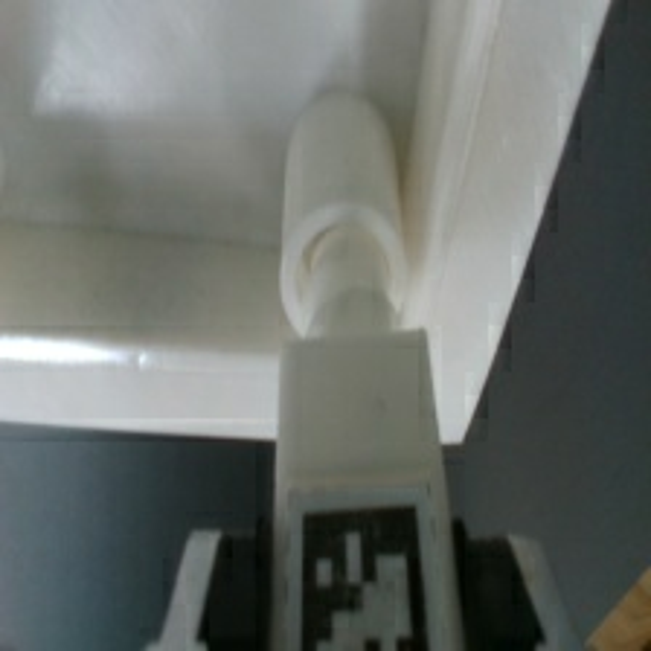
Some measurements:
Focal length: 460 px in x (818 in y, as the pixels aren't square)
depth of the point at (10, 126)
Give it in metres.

Close to 0.134 metres.

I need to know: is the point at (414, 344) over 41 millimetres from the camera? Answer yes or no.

yes

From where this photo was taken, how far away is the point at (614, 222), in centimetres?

Approximately 15.5 centimetres.

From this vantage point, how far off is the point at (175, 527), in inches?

Roughly 9.9 inches.

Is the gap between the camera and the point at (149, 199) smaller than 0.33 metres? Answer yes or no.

yes

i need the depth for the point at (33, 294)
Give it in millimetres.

The depth is 140 millimetres.

